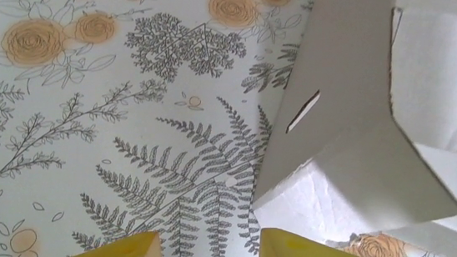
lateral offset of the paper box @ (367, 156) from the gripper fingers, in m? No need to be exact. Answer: Should be 0.04 meters to the right.
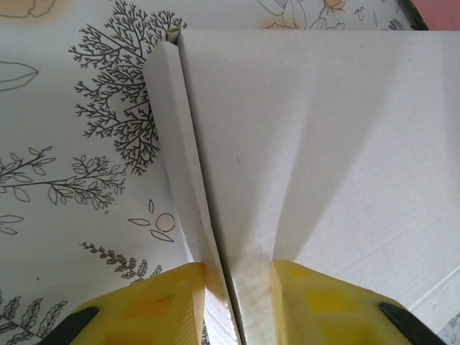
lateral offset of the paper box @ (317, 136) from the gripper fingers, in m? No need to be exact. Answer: Should be 0.03 meters to the right.
